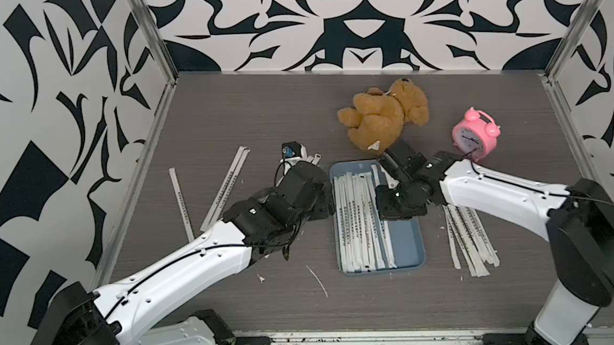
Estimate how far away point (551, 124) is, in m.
1.13
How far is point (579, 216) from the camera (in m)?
0.53
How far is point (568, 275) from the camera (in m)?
0.49
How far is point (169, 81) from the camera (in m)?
1.27
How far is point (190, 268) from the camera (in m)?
0.49
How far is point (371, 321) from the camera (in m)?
0.80
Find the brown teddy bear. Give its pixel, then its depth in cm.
(376, 118), 97.6 cm
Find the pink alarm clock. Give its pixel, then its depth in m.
(475, 137), 0.993 m
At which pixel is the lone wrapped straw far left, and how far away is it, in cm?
(173, 176), 100.2 cm
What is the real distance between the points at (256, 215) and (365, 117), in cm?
46.1
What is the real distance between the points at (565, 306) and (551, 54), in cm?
86.6
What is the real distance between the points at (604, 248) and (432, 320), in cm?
42.6
